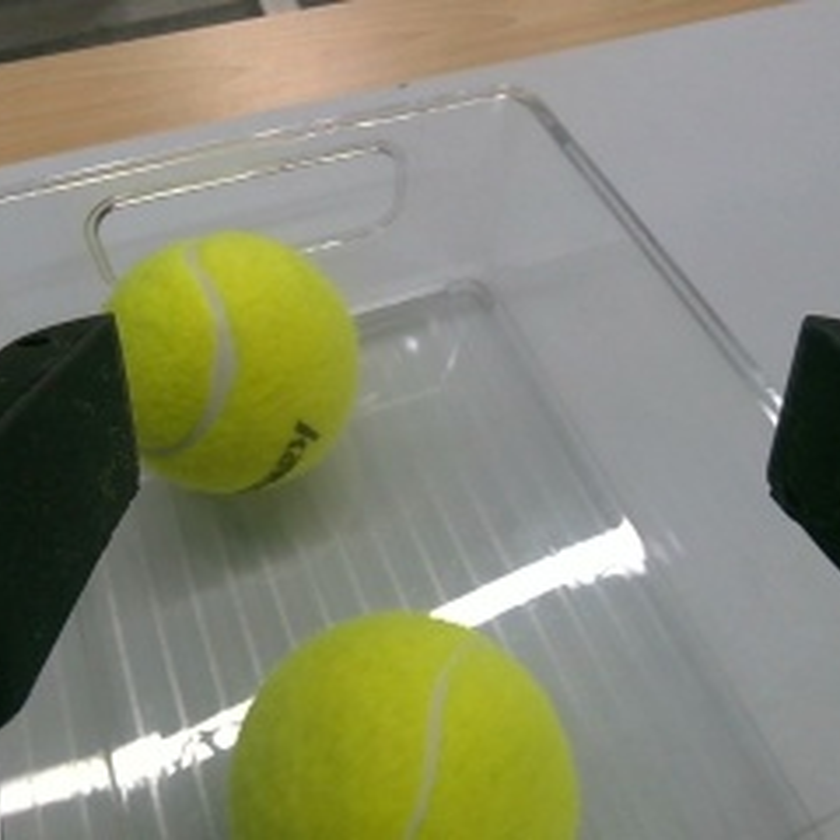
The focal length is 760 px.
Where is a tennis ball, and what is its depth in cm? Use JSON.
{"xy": [404, 740], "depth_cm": 13.1}
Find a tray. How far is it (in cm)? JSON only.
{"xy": [544, 334], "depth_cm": 25.1}
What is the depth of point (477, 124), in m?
0.208
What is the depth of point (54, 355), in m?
0.082
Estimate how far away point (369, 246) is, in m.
0.257
